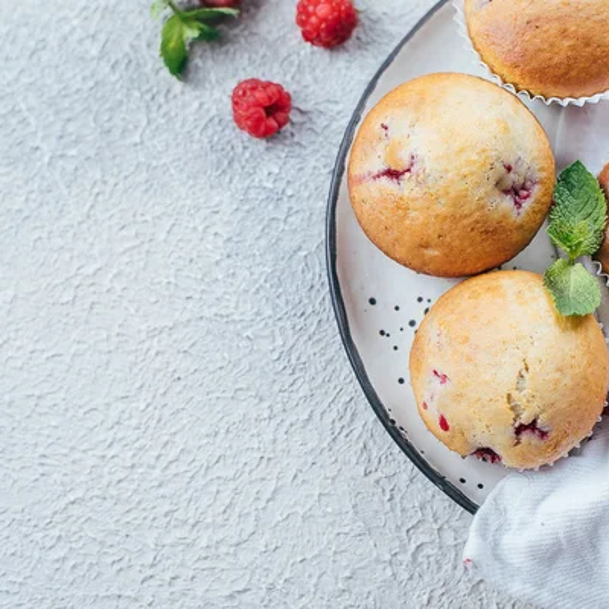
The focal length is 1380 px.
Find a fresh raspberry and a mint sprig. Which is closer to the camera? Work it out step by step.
Fresh raspberry: at (261, 107), depth ≈ 51.9 cm
Mint sprig: at (576, 239), depth ≈ 45.5 cm
Compare the depths: 45.5 < 51.9
Answer: mint sprig
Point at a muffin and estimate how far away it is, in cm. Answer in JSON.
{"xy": [451, 175], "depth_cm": 44.0}
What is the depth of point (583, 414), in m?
0.454
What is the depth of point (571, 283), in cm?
44.8
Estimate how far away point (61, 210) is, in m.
0.543
